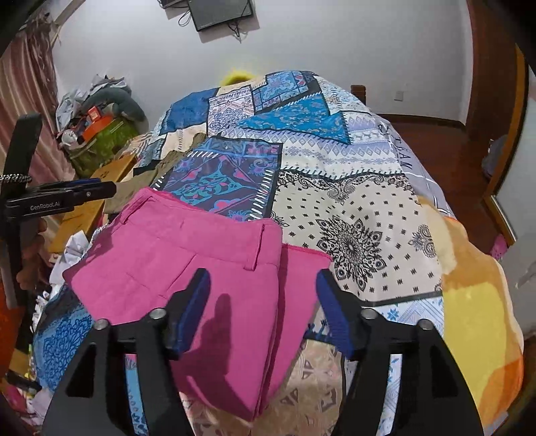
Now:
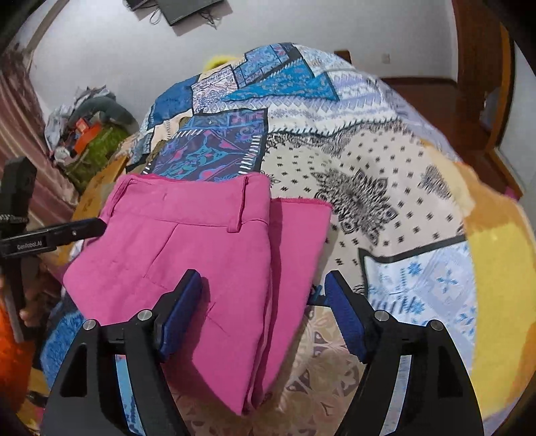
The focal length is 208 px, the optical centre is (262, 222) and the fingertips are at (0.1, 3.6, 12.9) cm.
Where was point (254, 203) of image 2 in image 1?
[269, 248]
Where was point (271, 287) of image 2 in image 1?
[276, 323]
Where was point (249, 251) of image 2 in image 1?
[260, 289]
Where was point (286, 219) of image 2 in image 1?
[292, 264]
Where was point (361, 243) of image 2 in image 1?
[351, 289]
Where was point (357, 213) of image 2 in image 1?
[351, 261]
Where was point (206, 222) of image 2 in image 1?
[223, 257]
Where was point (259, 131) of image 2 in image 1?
[272, 166]
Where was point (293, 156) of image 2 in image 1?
[302, 199]
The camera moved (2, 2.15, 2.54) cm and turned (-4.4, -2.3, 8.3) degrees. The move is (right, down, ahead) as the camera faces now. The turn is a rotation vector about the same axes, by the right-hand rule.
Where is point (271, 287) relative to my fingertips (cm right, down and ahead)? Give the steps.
Match in image 1: (276, 323)
Lens distortion: too large to triangulate
Estimated depth ≈ 11.1 cm
Right of the camera = (x - centre x) × depth / focal length = (271 - 262) × 11.1 / 208 = 0.5 cm
Down from the camera = (y - centre y) × depth / focal length = (287 - 222) × 11.1 / 208 = 3.5 cm
Offset = (right, down, depth) - fingertips = (0.5, 3.5, 11.1) - (0.1, 3.6, 12.9) = (0.4, -0.1, -1.8) cm
Between the fingers? yes
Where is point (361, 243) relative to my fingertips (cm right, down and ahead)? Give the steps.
Match in image 1: (351, 289)
Lens distortion: too large to triangulate
Estimated depth ≈ 17.2 cm
Right of the camera ≈ 9.0 cm
Down from the camera ≈ 2.0 cm
Offset = (right, down, depth) - fingertips = (9.0, 2.0, 17.2) - (0.1, 3.6, 12.9) = (8.9, -1.6, 4.3) cm
Between the fingers? no
